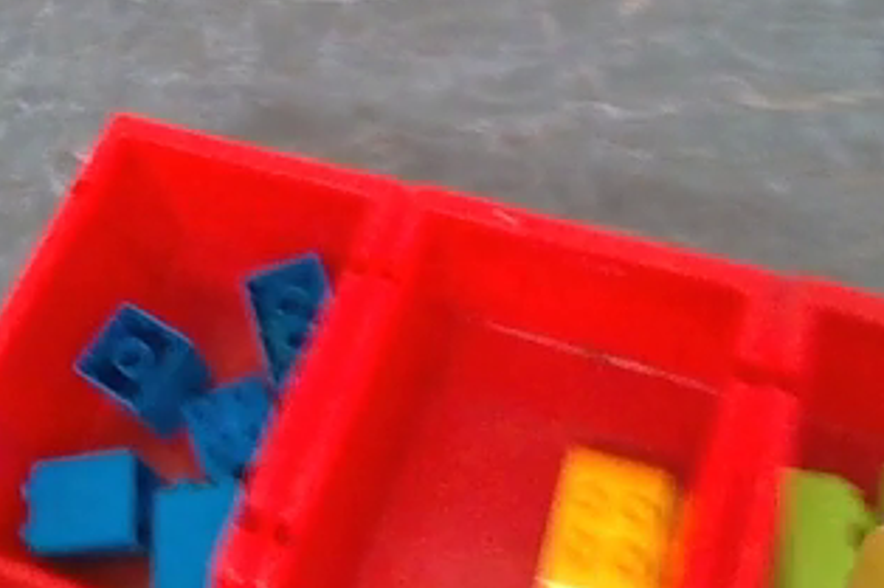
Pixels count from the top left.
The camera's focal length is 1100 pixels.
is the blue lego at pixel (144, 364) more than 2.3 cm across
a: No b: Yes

b

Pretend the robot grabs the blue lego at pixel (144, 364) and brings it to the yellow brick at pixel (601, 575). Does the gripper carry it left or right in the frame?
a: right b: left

a

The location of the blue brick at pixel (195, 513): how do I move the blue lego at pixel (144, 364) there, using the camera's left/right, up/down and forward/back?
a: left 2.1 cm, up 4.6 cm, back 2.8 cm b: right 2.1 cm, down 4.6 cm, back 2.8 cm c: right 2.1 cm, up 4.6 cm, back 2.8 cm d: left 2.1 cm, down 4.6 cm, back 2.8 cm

b

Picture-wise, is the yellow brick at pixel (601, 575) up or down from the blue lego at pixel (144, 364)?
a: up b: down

b

